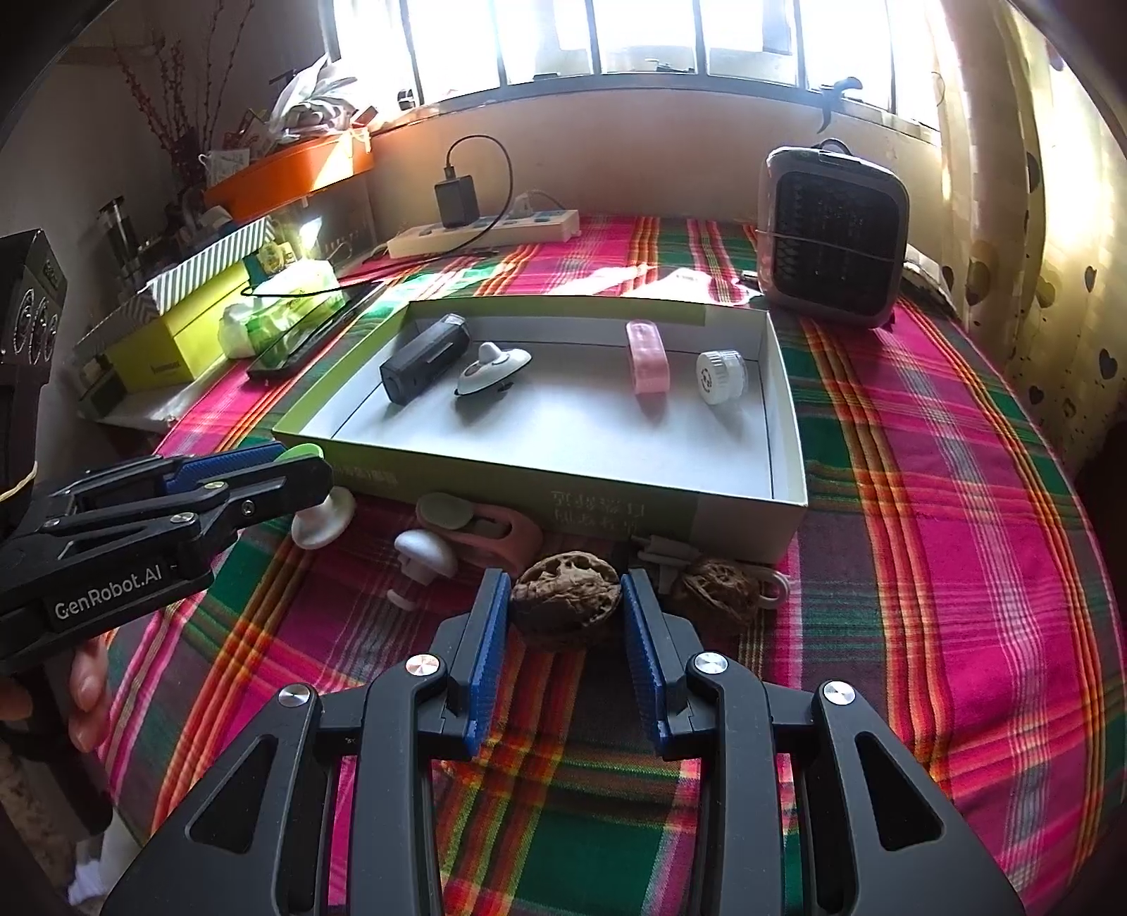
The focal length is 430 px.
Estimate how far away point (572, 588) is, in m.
0.110
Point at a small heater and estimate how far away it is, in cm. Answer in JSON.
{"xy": [831, 246], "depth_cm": 22.9}
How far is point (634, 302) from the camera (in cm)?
23.7
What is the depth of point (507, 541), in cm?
15.0
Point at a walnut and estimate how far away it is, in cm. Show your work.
Pixel: (565, 599)
Opposite edges: (564, 552), (564, 650)
Span in pixels = 650 − 552 = 98 px
Real span ≈ 2.7 cm
Depth = focal length × real span / span in pixels = 430 × 2.7 / 98 = 11.8 cm
